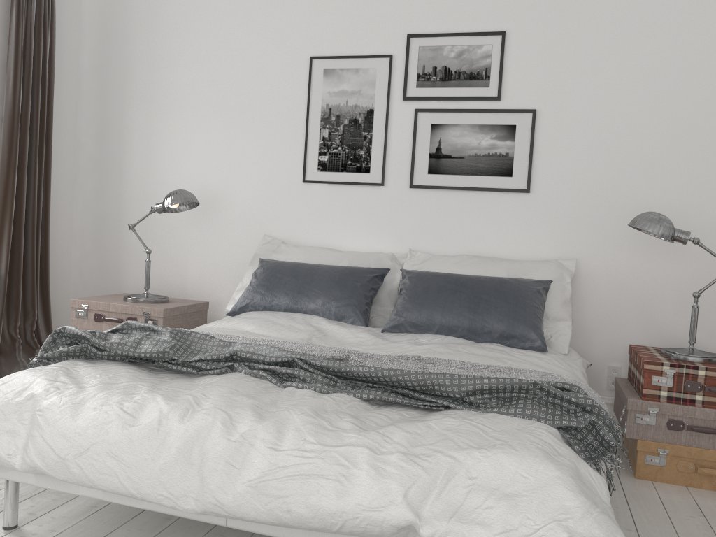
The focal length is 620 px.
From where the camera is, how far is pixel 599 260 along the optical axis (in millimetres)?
3557

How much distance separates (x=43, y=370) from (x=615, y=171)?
303cm

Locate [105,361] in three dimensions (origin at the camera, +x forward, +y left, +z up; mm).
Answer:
(2256, 919, -337)

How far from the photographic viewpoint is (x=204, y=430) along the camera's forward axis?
1724 millimetres

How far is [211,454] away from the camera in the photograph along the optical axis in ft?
5.50

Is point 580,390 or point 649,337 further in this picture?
point 649,337

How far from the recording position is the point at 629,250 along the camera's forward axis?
351cm

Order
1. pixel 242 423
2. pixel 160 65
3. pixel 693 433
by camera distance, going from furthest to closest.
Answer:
pixel 160 65
pixel 693 433
pixel 242 423

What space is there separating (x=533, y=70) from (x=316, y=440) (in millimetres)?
2796

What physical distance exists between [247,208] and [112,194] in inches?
42.3

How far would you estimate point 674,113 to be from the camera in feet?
11.2

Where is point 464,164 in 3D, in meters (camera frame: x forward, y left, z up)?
(3.75, -0.64, 0.63)

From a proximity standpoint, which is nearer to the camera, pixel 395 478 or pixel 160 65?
pixel 395 478

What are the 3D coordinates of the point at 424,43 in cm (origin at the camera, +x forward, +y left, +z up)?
(380, -41, 138)

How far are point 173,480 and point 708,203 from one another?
3106mm

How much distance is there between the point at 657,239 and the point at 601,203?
361mm

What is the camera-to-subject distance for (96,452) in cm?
174

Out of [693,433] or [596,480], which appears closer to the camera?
[596,480]

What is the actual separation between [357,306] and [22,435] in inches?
69.6

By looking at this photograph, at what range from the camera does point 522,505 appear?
1452mm

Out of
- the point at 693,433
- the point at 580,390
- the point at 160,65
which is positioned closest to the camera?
the point at 580,390

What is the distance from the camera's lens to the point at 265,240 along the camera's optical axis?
13.2 feet

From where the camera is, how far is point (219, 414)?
69.4 inches
